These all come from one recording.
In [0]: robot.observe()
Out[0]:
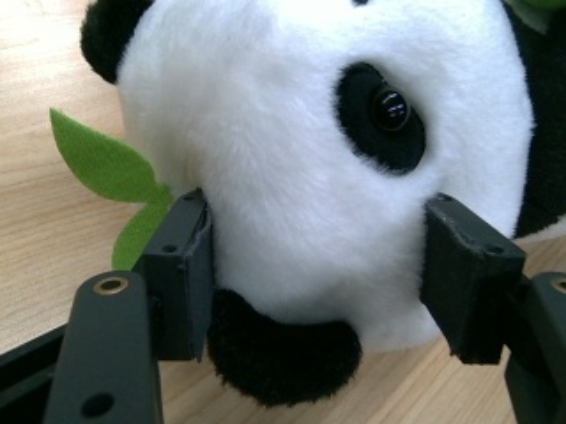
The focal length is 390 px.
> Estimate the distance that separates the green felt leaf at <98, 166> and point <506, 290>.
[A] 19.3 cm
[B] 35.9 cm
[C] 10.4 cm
[C] 10.4 cm
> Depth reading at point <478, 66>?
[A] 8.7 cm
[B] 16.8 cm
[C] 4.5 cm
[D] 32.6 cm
[A] 8.7 cm
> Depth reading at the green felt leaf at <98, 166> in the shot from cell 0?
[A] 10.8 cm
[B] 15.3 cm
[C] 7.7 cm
[A] 10.8 cm
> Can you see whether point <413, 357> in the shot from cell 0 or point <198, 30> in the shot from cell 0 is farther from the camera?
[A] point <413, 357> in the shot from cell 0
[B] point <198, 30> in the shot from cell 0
[A] point <413, 357> in the shot from cell 0
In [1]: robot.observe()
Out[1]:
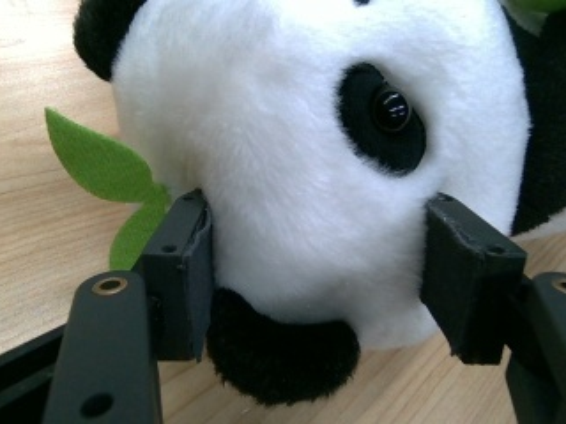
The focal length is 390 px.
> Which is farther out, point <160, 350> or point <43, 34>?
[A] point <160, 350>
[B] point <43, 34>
[B] point <43, 34>
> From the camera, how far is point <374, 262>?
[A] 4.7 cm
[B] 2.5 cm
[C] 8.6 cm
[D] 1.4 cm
[C] 8.6 cm
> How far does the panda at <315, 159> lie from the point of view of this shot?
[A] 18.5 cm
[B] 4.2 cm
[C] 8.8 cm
[C] 8.8 cm
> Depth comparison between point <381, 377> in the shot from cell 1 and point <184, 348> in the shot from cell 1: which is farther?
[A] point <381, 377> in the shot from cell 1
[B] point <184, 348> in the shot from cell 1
[A] point <381, 377> in the shot from cell 1
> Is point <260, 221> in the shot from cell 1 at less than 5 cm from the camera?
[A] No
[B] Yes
[A] No
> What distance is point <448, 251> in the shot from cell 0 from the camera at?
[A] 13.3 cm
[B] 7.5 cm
[B] 7.5 cm
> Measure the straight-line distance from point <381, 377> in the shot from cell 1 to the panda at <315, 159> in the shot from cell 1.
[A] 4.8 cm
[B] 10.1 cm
[B] 10.1 cm
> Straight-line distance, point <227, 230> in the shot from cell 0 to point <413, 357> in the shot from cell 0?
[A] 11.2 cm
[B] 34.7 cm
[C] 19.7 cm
[A] 11.2 cm
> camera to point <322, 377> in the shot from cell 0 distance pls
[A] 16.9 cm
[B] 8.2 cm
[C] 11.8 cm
[B] 8.2 cm
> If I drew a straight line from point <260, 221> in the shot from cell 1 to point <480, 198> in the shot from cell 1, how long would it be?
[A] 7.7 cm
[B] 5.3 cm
[B] 5.3 cm
